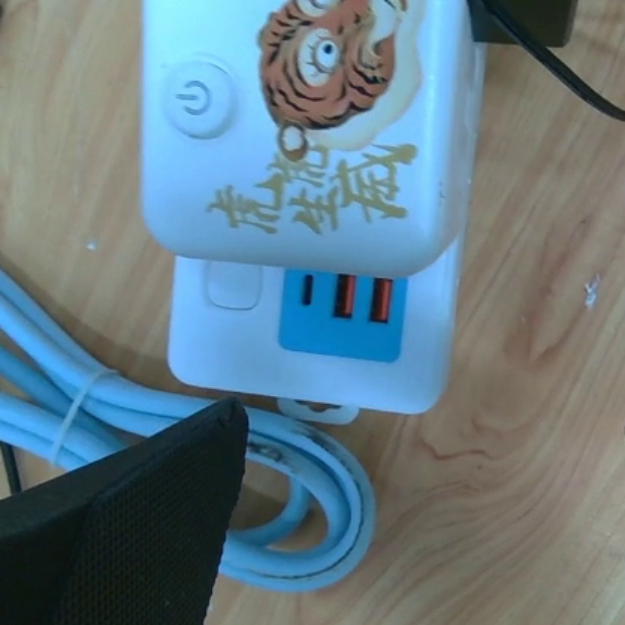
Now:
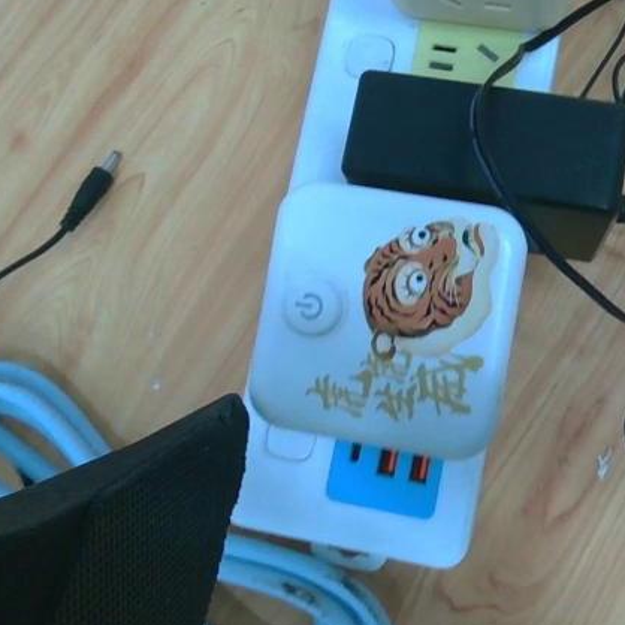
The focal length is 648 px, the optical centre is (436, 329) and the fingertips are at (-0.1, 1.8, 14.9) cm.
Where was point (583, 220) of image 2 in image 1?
out of view
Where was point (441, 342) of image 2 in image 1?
[363, 130]
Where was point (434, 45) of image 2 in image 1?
out of view
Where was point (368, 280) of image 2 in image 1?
[264, 58]
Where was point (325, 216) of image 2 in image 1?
out of view
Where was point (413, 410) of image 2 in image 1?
[337, 219]
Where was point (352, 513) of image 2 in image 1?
[313, 363]
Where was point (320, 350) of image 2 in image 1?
[217, 155]
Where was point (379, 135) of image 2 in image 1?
out of view
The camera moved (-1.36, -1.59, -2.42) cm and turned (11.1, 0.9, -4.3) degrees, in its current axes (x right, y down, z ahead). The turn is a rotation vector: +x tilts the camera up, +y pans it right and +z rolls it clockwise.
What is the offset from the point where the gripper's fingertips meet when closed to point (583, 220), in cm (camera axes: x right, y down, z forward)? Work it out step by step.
Match in image 1: out of view, so can't triangulate
Depth by eye ≈ 16.4 cm
Right of the camera = (x - centre x) × depth / focal length = (583 - 436) × 16.4 / 648 = 3.7 cm
Down from the camera = (y - centre y) × depth / focal length = (220 - 329) × 16.4 / 648 = -2.8 cm
From the fingertips = (right, down, depth) - fingertips = (3.7, -2.8, 16.4) - (-0.1, 1.8, 14.9) = (3.8, -4.6, 1.5) cm
Would closing now pinch that exact spot? no
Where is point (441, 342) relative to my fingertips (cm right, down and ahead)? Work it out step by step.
Match in image 1: (363, 130)
Lens distortion: small
Without the rotation = (363, 130) rotated by (-11.1, -0.9, 4.3) degrees = (366, 256)
Disparity in y = 256 - 342 = -86 px
Pixels from centre = 256 - 329 = -73 px
Depth = (focal length × move down - pixels from centre × move ahead) / disparity = (648 × (-1.59) - (-73) × (-2.42)) / (-86) = (-1030.32 - 176.66) / (-86) = -1206.98 / (-86) = 14.0 cm
Right of the camera = (x - centre x) × depth / focal length = (441 - 436) × 14.0 / 648 = 0.1 cm
Down from the camera = (y - centre y) × depth / focal length = (342 - 329) × 14.0 / 648 = 0.3 cm
From the fingertips = (right, down, depth) - fingertips = (0.1, 0.3, 14.0) - (-0.1, 1.8, 14.9) = (0.2, -1.5, -0.9) cm
Would closing now pinch that exact spot? maybe
